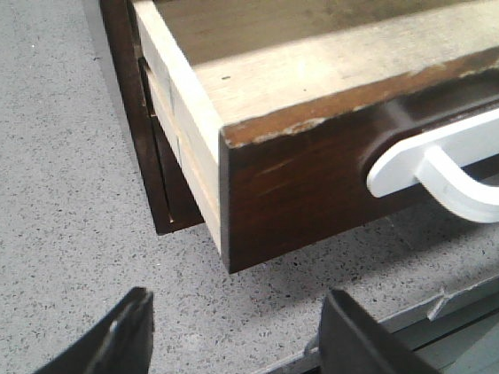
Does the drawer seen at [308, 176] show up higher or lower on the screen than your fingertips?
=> higher
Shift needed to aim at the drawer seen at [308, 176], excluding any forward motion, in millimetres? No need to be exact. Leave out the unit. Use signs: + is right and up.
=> (+25, +25)
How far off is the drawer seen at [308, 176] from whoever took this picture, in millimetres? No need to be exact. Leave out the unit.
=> 150
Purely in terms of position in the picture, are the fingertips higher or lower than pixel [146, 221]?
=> lower
